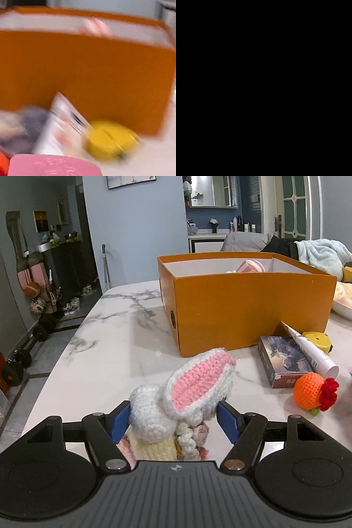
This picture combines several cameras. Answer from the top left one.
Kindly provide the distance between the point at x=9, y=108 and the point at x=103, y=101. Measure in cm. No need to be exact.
My estimate is 13 centimeters.
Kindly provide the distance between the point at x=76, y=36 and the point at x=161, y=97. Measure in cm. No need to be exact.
My estimate is 12 centimeters.
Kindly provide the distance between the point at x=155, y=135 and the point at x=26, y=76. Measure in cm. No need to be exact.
My estimate is 18 centimeters.
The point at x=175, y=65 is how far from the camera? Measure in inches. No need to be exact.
About 10 inches from the camera.
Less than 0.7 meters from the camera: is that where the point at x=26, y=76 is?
Yes
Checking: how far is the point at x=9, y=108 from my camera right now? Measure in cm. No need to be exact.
About 32 centimeters from the camera.
